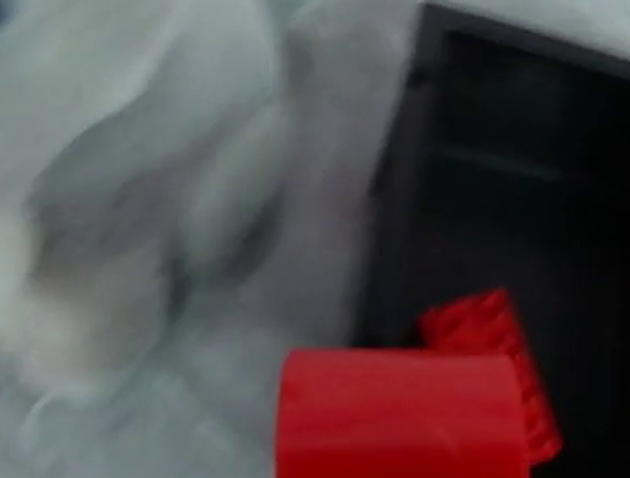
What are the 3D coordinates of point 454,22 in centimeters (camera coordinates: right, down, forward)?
(4.5, -7.3, 22.3)

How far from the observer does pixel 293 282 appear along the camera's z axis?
268 mm

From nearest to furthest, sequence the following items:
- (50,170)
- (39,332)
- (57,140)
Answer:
(57,140), (50,170), (39,332)

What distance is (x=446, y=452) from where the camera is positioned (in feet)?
0.257

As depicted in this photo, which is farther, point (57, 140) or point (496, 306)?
point (496, 306)

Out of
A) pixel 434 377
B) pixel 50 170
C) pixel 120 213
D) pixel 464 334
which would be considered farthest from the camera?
pixel 464 334

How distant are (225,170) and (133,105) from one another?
0.215 ft

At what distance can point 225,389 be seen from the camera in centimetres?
25.1

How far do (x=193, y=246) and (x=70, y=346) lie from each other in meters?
0.056

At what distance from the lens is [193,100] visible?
187 mm

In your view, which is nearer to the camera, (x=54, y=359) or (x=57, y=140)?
(x=57, y=140)

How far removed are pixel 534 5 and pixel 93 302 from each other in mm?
261

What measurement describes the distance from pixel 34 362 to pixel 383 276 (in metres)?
0.128

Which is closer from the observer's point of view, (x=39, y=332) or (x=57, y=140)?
(x=57, y=140)

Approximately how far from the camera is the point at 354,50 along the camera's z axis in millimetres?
312

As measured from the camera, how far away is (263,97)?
23.5cm

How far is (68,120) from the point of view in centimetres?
12.9

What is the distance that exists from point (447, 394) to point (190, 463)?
177 millimetres

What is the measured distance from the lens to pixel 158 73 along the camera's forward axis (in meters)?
0.170

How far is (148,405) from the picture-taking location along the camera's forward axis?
0.808 ft

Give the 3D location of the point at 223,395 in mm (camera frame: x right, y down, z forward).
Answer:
(-34, 57, 250)

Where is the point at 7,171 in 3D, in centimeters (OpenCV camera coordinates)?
(-5.8, -1.2, 12.1)

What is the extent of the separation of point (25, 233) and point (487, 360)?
11.6cm
